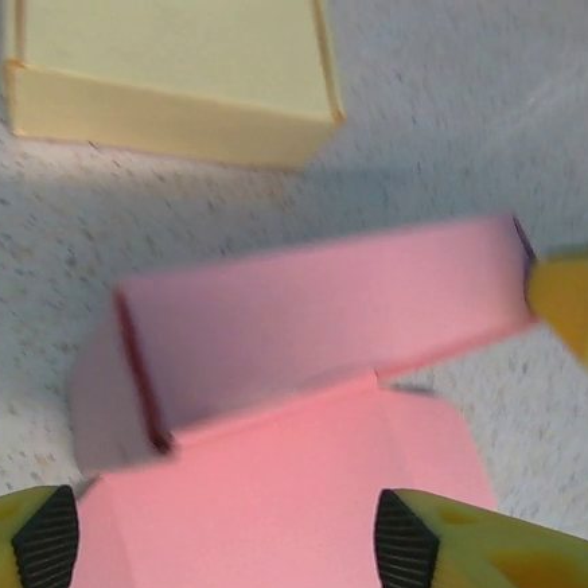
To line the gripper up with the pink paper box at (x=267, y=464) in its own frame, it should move 19 mm to the right and 90 mm down.
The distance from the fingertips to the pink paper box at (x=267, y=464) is 145 mm.
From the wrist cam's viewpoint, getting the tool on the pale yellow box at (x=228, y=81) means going up.
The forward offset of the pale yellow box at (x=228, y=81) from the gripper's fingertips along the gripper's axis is 189 mm.
